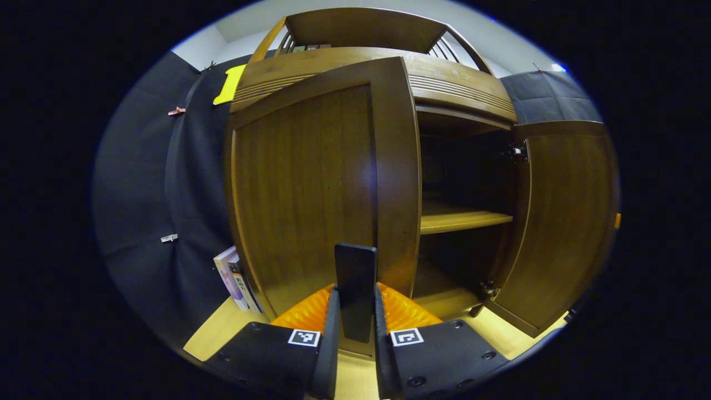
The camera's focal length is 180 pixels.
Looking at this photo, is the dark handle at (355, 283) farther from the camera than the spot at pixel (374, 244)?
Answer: nope
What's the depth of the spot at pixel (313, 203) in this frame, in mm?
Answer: 138 millimetres
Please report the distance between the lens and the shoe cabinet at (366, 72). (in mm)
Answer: 97 millimetres
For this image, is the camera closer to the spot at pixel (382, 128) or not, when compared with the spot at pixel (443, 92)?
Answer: yep
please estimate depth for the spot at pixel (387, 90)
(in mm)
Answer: 95 millimetres
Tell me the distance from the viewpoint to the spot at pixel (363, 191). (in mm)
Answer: 120 millimetres
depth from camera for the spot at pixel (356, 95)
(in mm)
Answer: 105 millimetres
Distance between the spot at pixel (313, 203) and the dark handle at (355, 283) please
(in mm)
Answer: 76 millimetres
